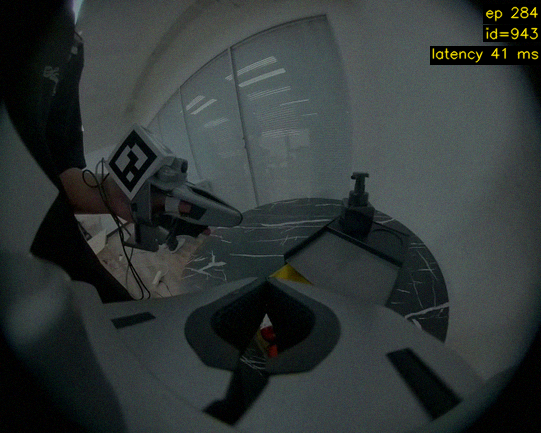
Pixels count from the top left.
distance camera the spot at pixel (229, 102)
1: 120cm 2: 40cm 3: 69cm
1
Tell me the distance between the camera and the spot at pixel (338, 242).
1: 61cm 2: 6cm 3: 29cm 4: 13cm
3
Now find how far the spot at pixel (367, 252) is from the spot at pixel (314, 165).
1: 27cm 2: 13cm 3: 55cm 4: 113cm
4
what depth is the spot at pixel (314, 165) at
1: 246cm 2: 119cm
2
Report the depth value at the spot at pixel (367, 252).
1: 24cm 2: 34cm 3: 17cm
1
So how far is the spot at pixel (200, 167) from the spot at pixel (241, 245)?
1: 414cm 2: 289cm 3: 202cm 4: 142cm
3
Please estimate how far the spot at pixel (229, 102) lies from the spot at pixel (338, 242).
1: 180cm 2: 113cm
1
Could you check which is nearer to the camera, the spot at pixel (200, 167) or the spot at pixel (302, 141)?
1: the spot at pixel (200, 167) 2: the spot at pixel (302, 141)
2
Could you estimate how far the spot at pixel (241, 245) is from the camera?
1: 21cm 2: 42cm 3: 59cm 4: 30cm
2
